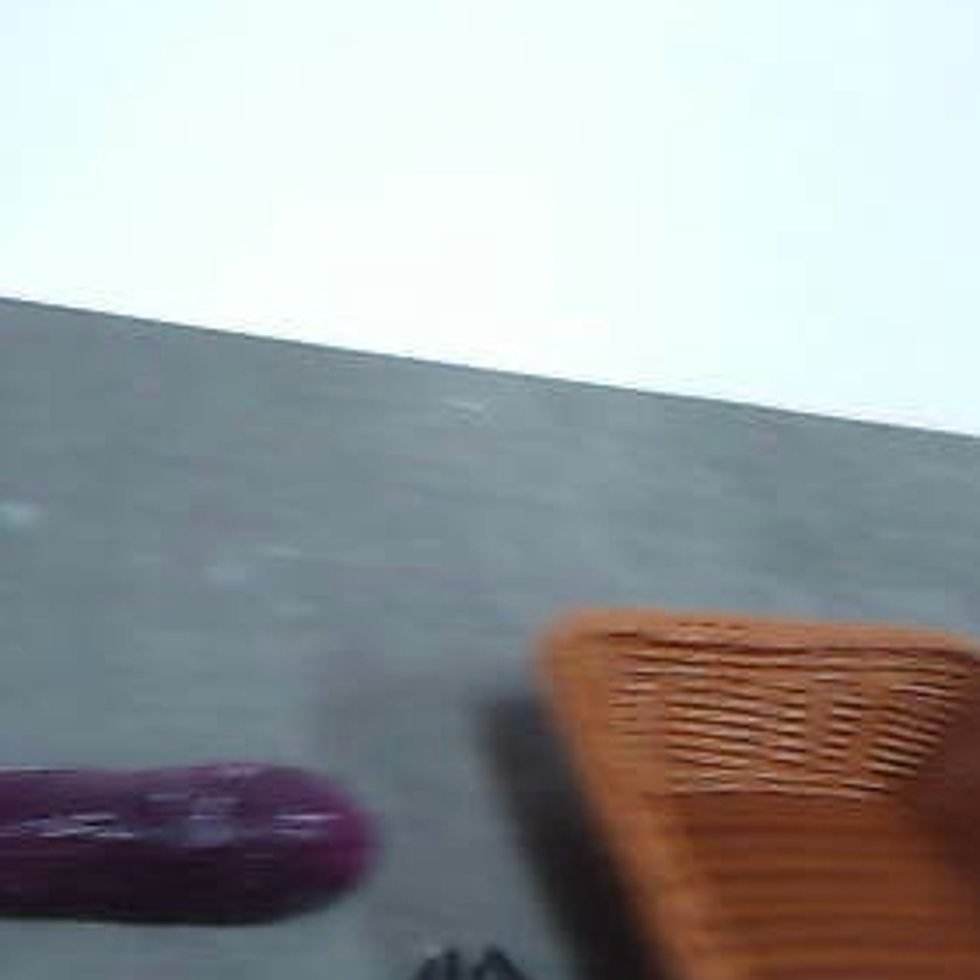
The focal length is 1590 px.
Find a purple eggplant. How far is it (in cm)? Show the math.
Position in the image: (180, 845)
Opposite edges: (47, 771), (47, 915)
Size in pixels = 915 - 771 = 144 px
True size: about 3.9 cm
Distance = focal length * true size / size in pixels = 1590 * 3.9 / 144 = 43.1 cm
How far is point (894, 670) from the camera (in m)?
0.563
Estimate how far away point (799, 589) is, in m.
0.716
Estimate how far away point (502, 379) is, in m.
0.823
